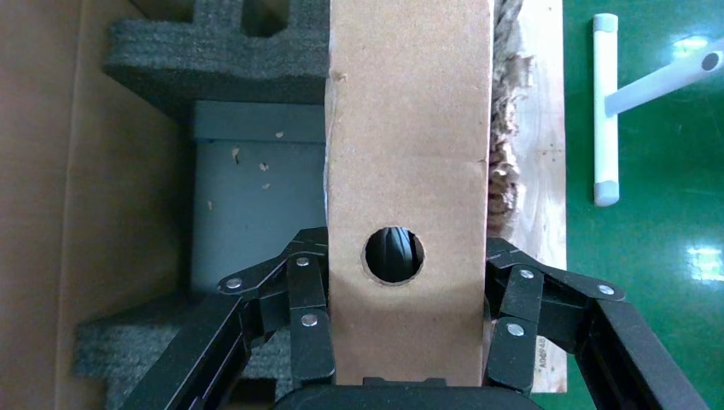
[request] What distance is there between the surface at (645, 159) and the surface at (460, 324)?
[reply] 37.3 cm
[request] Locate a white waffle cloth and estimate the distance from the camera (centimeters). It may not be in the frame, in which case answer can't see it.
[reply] can't see it
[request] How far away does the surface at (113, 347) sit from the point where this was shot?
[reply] 29.6 cm
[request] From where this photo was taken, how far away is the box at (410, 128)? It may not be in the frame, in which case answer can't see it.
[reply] 11.3 cm
